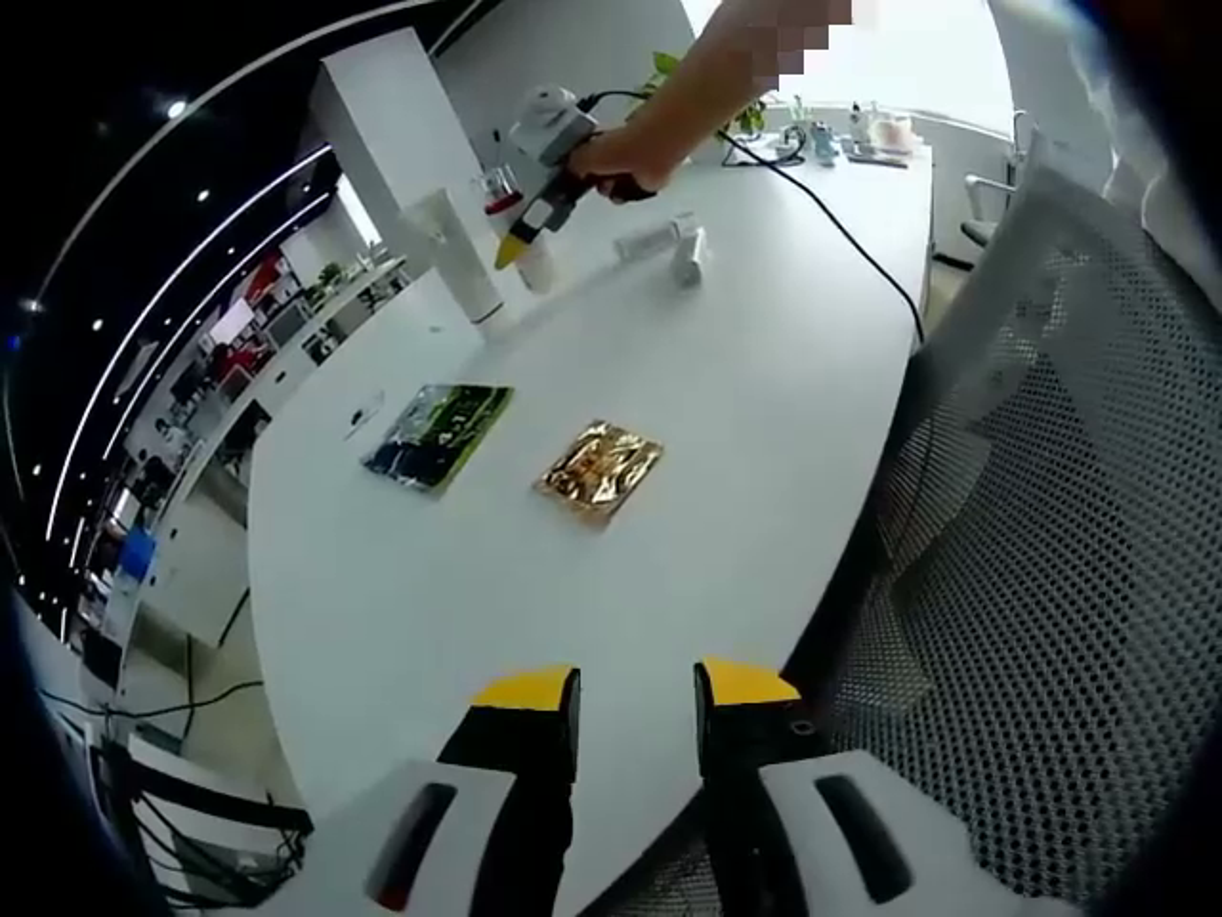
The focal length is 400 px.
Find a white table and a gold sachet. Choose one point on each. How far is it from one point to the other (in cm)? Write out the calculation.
White table: pixel (764, 438), depth ~ 22.1 cm
Gold sachet: pixel (600, 469), depth ~ 24.4 cm
Difference across the image ~ 9.6 cm
Depth difference = 24.4 - 22.1 = 2.3 cm
Straight-line distance = sqrt(difference across the image**2 + depth difference**2) = sqrt(9.6**2 + 2.3**2) = 9.9 cm
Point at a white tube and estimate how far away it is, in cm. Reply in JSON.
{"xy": [457, 256], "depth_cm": 33.3}
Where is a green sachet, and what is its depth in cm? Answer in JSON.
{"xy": [442, 430], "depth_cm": 32.9}
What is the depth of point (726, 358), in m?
0.275
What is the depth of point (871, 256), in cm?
32.2
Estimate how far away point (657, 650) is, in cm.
16.8
